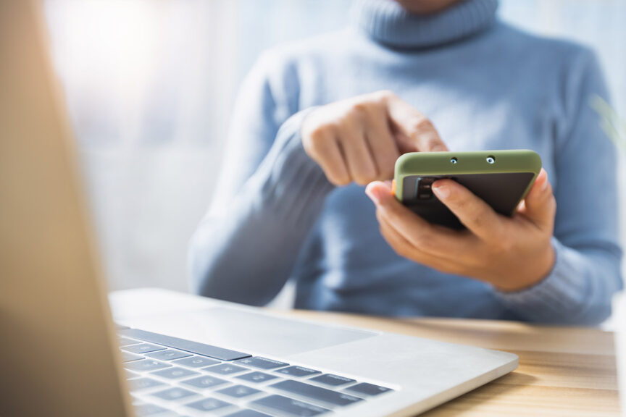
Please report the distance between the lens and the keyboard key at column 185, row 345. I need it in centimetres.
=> Approx. 43.6cm.
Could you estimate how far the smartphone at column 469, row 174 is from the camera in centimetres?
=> Approx. 46.8cm.
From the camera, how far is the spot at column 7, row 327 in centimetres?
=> Approx. 32.0cm.
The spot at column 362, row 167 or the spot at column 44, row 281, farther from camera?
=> The spot at column 362, row 167.
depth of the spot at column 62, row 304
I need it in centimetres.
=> Approx. 29.9cm.
